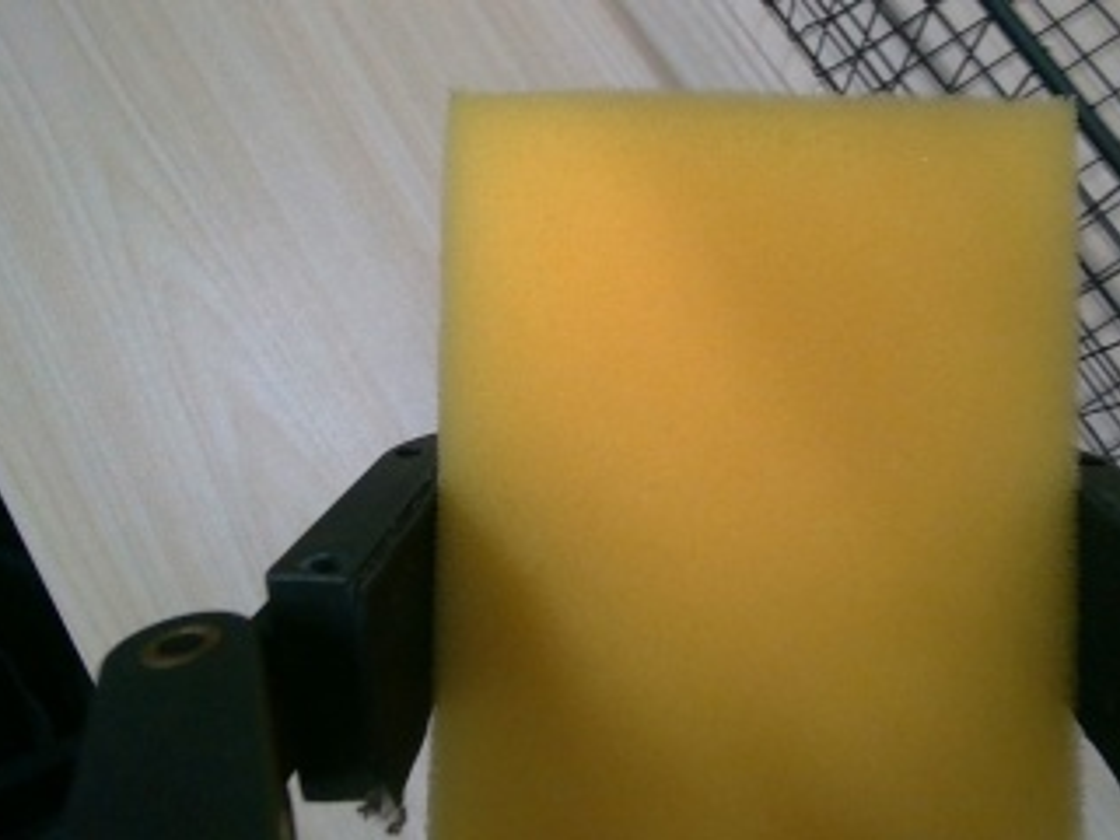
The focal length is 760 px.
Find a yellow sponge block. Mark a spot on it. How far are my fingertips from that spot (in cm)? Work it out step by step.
Where the fingertips would meet: at (719, 478), depth ≈ 11.2 cm
Yellow sponge block: at (757, 362), depth ≈ 7.7 cm
Ahead = object depth - fingertip depth = 7.7 - 11.2 = -3.5 cm
Right of the fingertips ≈ 0.1 cm
Down from the fingertips ≈ -1.4 cm
Distance = √(ahead² + right² + down²) = √((-3.5)² + 0.1² + (-1.4)²) = 3.8 cm
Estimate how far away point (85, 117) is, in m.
0.225
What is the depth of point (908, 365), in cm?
7.7
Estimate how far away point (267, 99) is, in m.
0.223
